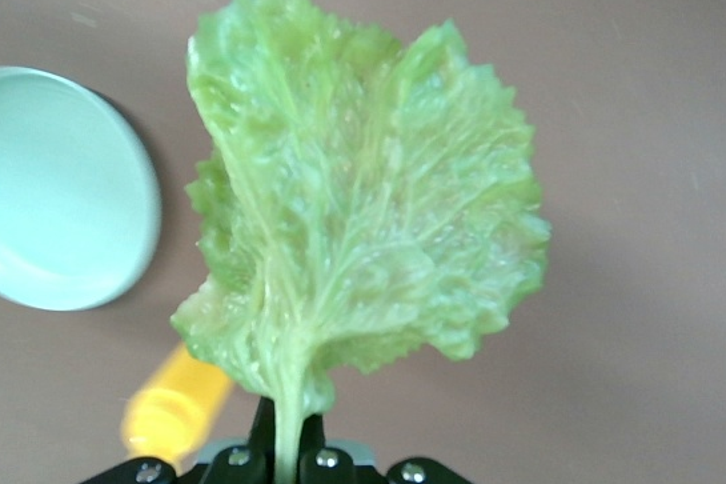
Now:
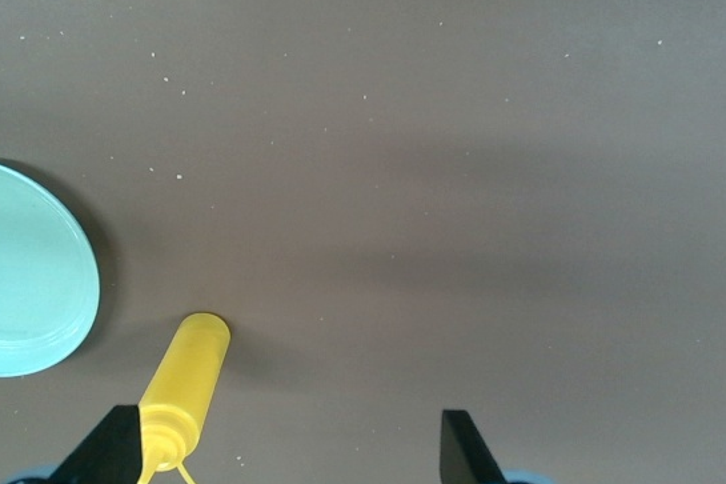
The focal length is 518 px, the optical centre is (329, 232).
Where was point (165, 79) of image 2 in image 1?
hidden
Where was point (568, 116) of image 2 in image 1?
[673, 242]
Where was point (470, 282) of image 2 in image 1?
[514, 372]
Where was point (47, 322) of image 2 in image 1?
[84, 265]
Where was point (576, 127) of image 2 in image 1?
[678, 255]
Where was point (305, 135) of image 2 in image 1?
hidden
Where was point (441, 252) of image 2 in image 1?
[495, 333]
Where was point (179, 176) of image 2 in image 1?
hidden
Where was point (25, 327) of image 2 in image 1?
[61, 263]
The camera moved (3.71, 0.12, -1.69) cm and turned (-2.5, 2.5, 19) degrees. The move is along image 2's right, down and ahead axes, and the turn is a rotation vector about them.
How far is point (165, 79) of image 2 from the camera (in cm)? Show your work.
In image 1: hidden, so can't triangulate
Estimated depth: about 39.5 cm
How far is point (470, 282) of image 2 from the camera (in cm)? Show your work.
In image 1: (514, 372)
Lens distortion: small
With the camera's turn undone = (514, 372) rotated by (2.5, -2.5, -19) degrees = (519, 284)
Parallax in x = 519 - 470 = 49 px
Pixels from centre = 519 - 329 = 190 px
Depth = (focal length * move right - pixels from centre * move ahead) / parallax = (518 * 3.71 - 190 * (-1.69)) / 49 = (1921.78 - (-321.1)) / 49 = 2242.88 / 49 = 45.8 cm
